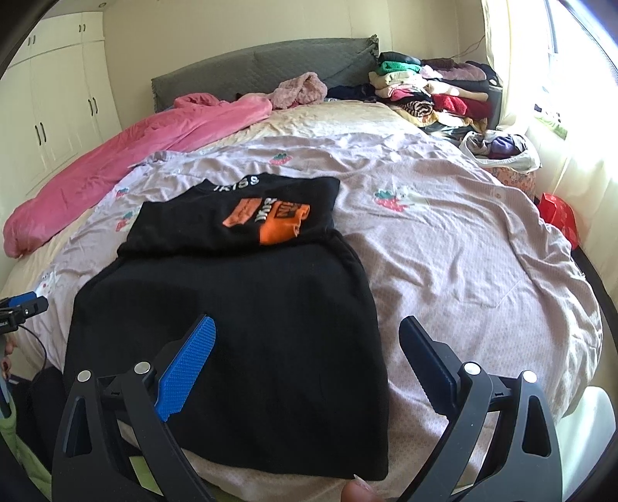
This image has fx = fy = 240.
Q: Along the viewing direction, how far away is the creased lilac cotton sheet at [462, 251]? I need it in meters.
A: ~0.266 meters
Q: need distance the surface at [276, 253] to the black shirt at [231, 308]
I need it in meters.
A: ~0.093 meters
Q: How far from the surface at [432, 104] is the creased lilac cotton sheet at [462, 251]? I need it in meters.
A: ~1.562 meters
Q: Compare the surface at [367, 116] with the black shirt at [231, 308]: which one is closer to the camera?
A: The black shirt at [231, 308]
Q: what is distance of the surface at [460, 99] to the camera
I need it in meters.
A: ~1.154 meters
Q: Determine whether the surface at [432, 104] is positioned at a distance of less than 0.7 meters from the camera. Reply YES or NO.
A: NO
Q: Where along the depth axis is the surface at [276, 253], counting from the camera? I need it in meters.
A: ~0.291 meters
Q: What distance is the surface at [297, 335] from the camera at? I need it in meters.
A: ~0.205 meters
